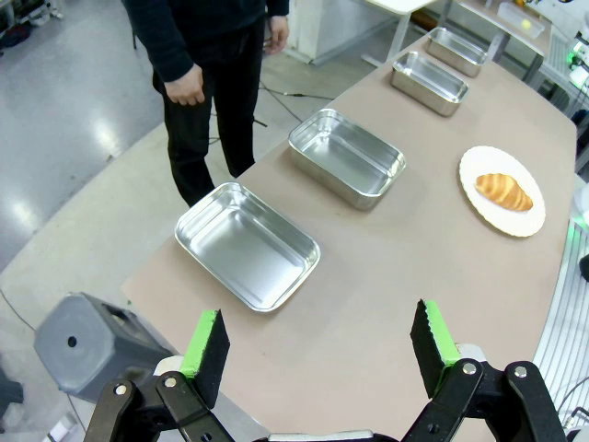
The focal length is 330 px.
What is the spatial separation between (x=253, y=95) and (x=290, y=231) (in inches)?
31.90

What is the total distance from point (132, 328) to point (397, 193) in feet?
3.707

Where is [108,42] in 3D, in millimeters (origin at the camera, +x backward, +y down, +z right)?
(-2281, -1595, -1628)

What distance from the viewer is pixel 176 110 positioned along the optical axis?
927 mm

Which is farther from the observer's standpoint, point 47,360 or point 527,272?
point 47,360

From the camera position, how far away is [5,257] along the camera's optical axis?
133.9 cm

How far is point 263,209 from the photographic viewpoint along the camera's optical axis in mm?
487

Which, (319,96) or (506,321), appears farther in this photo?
(319,96)

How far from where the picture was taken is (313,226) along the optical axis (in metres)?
0.531

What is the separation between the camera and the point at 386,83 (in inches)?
29.16

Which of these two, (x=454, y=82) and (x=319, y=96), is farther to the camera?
(x=319, y=96)

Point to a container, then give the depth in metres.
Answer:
(248, 247), 0.507 metres

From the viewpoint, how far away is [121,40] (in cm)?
229.0

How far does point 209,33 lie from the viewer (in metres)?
0.707

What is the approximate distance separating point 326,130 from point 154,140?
1.489 m

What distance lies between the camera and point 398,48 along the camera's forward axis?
138.9cm

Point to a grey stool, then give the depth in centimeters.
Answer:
(86,341), 79.9 centimeters

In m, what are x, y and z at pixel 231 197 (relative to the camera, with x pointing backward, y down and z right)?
(-0.506, -0.044, -0.098)

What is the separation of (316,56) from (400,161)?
6.227ft
